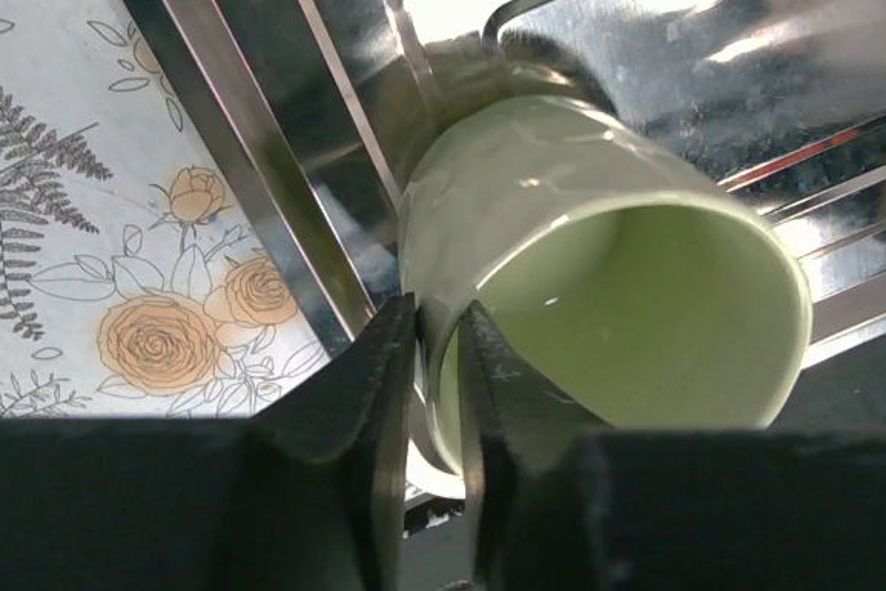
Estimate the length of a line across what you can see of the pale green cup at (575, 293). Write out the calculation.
Physical size ≈ 8.3 cm
Endpoints: (417, 298), (806, 287)
Size in pixels = √((806 − 417)² + (298 − 287)²) = 389 px
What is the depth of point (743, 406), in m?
0.158
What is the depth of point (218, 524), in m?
0.034
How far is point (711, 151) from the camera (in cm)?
22.4
